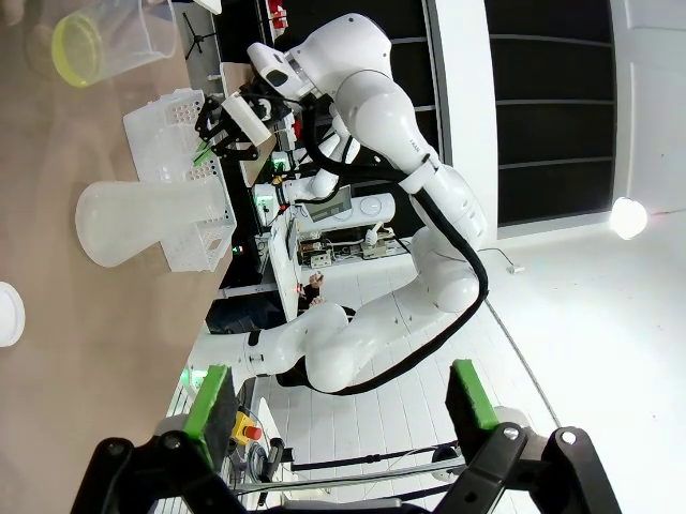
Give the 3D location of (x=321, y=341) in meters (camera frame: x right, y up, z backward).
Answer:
(-0.045, -0.169, -0.840)

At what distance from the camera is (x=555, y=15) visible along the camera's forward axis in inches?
148.75

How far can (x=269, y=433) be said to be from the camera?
1.209 m

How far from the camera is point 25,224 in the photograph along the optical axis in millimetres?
275

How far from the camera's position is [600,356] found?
2962mm

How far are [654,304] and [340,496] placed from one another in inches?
148.73

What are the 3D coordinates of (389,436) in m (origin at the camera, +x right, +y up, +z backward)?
(0.367, -1.315, -2.751)

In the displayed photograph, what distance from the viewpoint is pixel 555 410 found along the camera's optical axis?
262.7 centimetres

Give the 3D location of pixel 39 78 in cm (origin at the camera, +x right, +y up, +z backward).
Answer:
(-32.3, 19.8, -28.8)

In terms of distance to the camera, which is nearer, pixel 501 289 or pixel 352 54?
pixel 352 54

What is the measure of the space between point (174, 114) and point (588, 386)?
3.480 m

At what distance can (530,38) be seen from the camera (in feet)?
12.910

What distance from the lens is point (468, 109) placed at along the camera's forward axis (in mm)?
4290

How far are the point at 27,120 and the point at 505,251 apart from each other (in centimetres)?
528.0

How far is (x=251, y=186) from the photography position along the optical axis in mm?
1834

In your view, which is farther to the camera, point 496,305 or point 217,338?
point 496,305

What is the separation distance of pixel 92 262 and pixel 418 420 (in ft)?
9.473

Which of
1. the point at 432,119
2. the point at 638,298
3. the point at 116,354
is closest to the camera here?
the point at 116,354

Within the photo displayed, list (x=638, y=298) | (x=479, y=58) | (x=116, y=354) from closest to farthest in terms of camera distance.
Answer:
(x=116, y=354)
(x=638, y=298)
(x=479, y=58)

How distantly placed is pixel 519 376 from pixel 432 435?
0.980 metres

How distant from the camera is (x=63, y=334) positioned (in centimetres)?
31.4

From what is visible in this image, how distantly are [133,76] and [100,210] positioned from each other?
11.56 inches
